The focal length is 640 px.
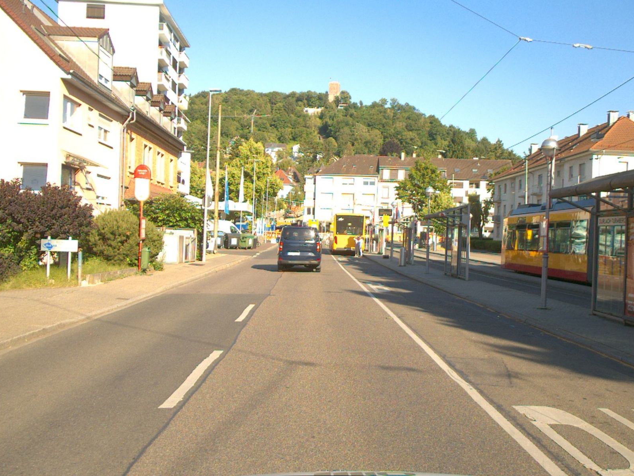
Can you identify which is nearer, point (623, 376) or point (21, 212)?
point (623, 376)

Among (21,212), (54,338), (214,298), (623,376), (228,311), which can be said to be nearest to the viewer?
(623,376)

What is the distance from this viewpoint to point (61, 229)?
1856cm

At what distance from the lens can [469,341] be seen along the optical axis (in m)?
9.93

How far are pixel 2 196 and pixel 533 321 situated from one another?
14788mm

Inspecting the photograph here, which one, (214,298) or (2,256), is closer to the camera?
(214,298)

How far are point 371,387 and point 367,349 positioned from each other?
236cm

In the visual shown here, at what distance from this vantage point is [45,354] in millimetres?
8612

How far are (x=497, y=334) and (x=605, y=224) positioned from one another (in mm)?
3941

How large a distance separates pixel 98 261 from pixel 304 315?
40.1 ft

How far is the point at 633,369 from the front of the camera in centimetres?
807

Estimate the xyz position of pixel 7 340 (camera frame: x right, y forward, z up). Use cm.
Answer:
(-441, 922, -139)

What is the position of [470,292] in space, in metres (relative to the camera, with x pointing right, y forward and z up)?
(4.48, 18.57, -1.52)

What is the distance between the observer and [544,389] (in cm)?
676

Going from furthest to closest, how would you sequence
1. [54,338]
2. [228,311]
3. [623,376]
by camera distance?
1. [228,311]
2. [54,338]
3. [623,376]

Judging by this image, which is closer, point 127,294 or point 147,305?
point 147,305

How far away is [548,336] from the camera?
10836 millimetres

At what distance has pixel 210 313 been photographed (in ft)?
42.3

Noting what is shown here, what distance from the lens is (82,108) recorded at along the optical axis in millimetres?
28562

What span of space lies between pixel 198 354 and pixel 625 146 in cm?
6339

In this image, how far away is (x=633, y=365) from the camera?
27.8ft

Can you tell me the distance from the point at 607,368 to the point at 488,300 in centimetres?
836

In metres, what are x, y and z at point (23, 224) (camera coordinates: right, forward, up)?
(-8.44, 18.60, 0.37)
